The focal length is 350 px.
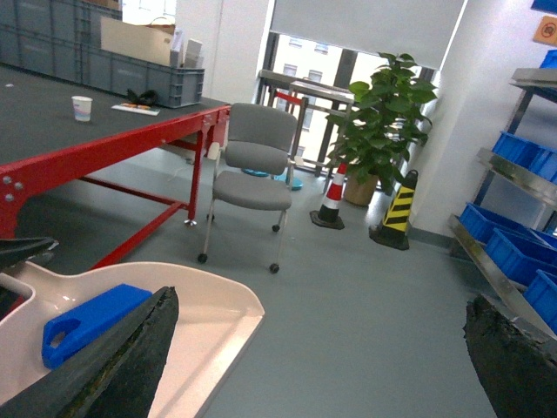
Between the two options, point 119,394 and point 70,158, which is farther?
point 70,158

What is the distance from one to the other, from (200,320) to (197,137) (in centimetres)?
190.7

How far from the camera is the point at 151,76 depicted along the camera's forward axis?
1903 mm

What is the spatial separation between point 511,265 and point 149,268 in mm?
2125

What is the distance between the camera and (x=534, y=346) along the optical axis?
0.240 feet

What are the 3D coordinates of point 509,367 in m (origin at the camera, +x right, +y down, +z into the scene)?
(0.052, 0.036, 0.081)

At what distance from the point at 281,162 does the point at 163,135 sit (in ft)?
2.71

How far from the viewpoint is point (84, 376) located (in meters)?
0.07

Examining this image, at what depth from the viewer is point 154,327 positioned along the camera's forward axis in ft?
0.28

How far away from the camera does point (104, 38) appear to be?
1932mm

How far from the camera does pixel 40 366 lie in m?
0.28

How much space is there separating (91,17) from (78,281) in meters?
2.17

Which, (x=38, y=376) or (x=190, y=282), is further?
(x=190, y=282)

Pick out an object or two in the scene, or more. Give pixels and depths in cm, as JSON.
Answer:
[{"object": "tray", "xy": [204, 334], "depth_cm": 34.9}]

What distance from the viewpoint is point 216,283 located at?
37.4 cm

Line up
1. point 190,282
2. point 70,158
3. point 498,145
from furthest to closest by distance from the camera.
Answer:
point 498,145 > point 70,158 > point 190,282

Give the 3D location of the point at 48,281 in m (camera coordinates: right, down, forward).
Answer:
(-0.219, 0.061, 0.321)

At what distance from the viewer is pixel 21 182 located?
2.994 feet
